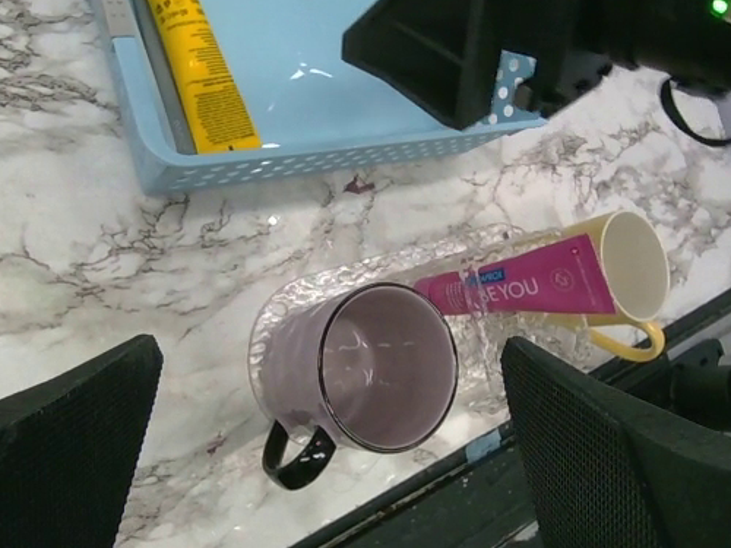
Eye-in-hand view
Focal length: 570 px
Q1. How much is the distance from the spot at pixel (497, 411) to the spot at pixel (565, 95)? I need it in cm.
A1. 30.5

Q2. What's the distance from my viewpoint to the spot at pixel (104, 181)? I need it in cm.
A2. 32.8

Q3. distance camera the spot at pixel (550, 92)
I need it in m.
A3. 0.199

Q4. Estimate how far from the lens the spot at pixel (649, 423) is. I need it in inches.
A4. 3.5

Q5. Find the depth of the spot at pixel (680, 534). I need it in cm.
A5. 6.9

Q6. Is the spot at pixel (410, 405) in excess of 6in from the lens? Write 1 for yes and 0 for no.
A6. 1

